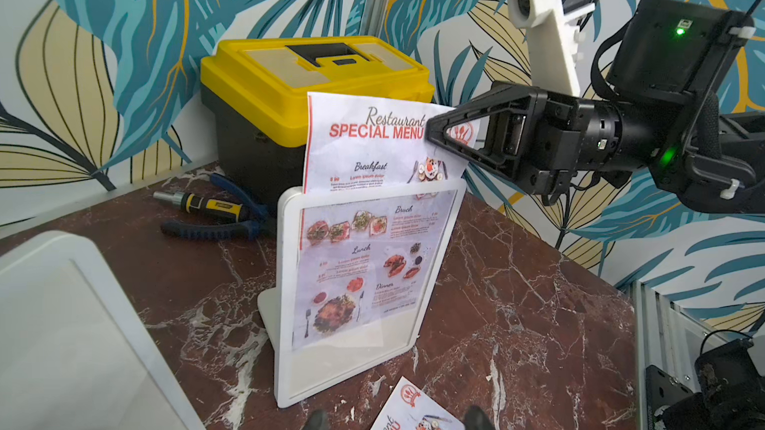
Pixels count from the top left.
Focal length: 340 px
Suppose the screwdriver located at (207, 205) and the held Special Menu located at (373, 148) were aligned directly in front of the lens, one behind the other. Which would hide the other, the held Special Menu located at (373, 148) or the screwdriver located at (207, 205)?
the held Special Menu
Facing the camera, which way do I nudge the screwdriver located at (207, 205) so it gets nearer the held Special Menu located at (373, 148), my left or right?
left
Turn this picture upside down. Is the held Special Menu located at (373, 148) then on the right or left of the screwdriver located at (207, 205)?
left
